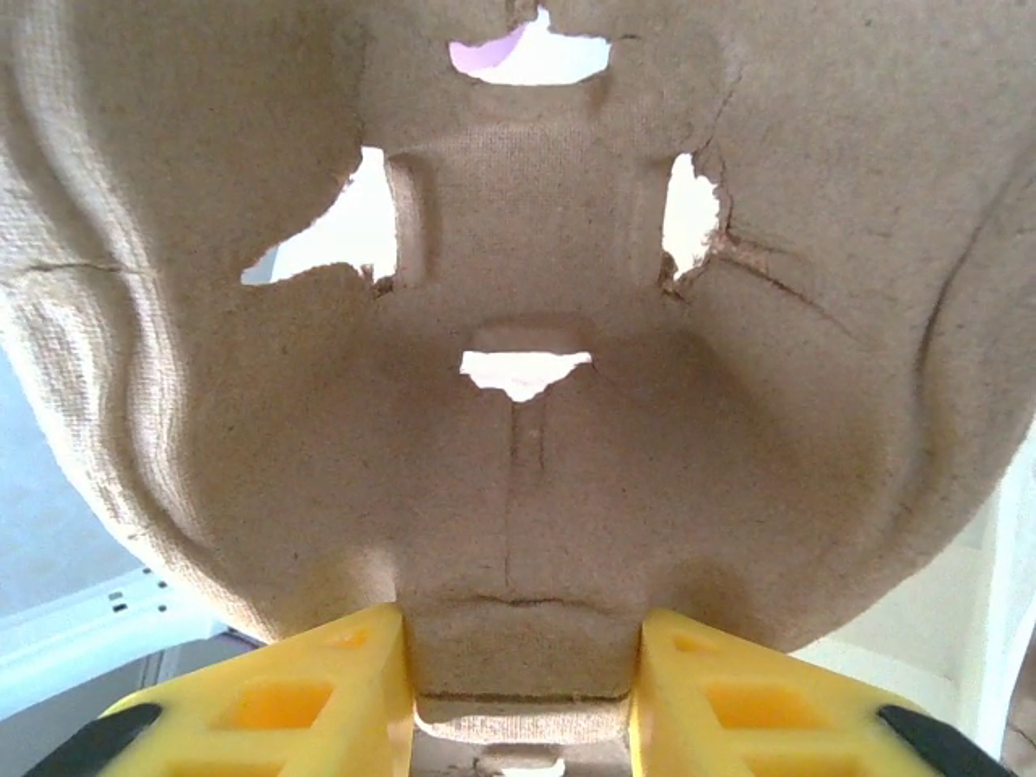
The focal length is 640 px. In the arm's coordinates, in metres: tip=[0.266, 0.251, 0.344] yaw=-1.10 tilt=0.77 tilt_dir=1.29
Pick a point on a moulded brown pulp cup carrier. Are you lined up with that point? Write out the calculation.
Moulded brown pulp cup carrier: pixel (518, 405)
Going straight down, the gripper lands at: (521, 639)
Offset right in the picture ≈ -0.005 m
Offset up in the picture ≈ 0.035 m
Picture right, in the arm's axes = (cos(yaw), sin(yaw)) = (cos(-1.10), sin(-1.10)) = (0.454, -0.891)
Picture up, in the arm's axes = (-sin(yaw), cos(yaw)) = (0.891, 0.454)
Move = offset right × picture right + offset up × picture up = -0.005 × (0.454, -0.891) + 0.035 × (0.891, 0.454) = (0.029, 0.020) m
Target = tip + move = (0.266, 0.251) + (0.029, 0.020) = (0.295, 0.271) m
Distance to move = √(0.029² + 0.020²) = 0.035 m
Lined up (within 0.02 m)? 0.035 ≥ 0.02, so no
